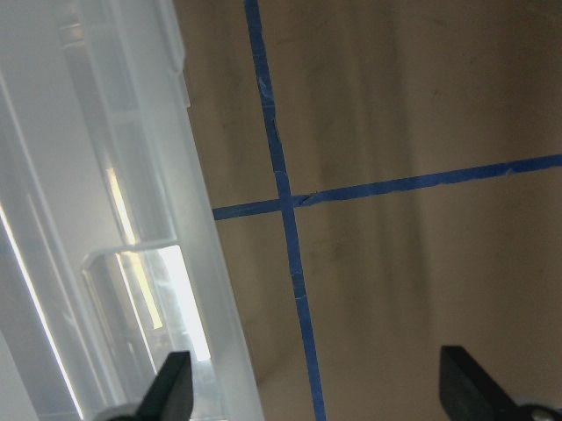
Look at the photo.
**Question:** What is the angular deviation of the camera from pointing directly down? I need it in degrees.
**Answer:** 15 deg

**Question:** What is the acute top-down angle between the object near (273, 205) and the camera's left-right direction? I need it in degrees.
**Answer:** 9 deg

